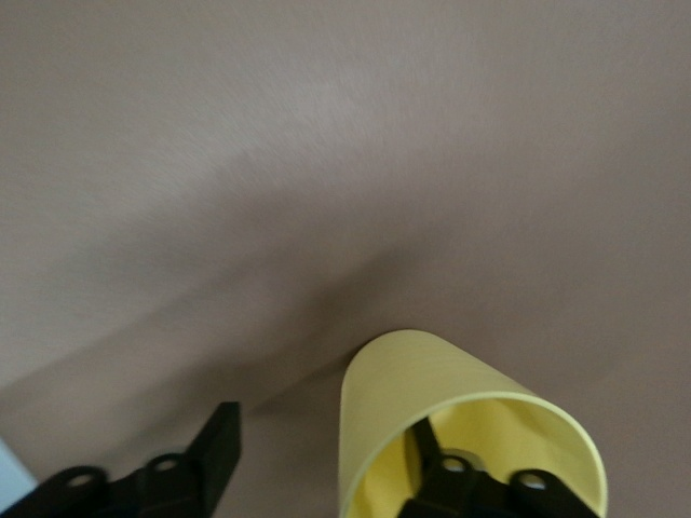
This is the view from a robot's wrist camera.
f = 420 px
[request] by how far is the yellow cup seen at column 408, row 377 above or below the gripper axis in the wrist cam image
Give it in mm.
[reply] Up: 28 mm
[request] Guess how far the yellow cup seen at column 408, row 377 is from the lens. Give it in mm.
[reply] About 136 mm
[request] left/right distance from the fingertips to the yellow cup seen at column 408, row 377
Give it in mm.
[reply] Right: 30 mm
